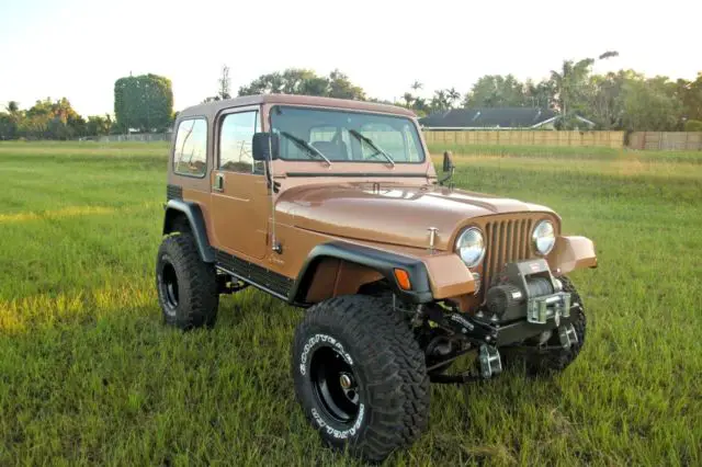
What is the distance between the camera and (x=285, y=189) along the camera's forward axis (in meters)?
3.70

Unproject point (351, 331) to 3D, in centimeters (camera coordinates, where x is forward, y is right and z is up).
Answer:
(278, 0, -49)

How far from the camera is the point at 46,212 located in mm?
11703

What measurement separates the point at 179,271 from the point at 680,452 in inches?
146

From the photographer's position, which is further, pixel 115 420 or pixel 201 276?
pixel 201 276

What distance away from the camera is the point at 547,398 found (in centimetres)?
351

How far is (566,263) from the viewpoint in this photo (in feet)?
10.9

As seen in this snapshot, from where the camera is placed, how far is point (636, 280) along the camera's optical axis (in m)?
6.15

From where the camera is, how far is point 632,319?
4.88 meters

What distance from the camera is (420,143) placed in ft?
14.8

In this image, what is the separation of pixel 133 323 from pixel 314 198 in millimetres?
2392

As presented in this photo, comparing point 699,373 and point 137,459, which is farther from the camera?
point 699,373

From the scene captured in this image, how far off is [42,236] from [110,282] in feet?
11.7

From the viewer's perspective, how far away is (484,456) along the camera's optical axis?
9.48ft

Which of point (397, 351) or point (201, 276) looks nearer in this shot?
point (397, 351)

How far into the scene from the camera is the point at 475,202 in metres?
3.11

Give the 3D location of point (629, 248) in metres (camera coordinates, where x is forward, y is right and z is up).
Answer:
(8.08, 4.05, -0.22)

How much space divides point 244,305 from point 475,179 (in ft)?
44.6

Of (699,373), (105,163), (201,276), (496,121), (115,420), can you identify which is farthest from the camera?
(496,121)

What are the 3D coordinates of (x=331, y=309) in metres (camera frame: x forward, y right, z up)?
(2.93, -0.10, -0.40)

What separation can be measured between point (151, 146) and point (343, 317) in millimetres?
43163

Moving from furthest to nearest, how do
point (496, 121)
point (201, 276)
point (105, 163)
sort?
point (496, 121), point (105, 163), point (201, 276)

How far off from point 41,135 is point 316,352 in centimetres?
8306
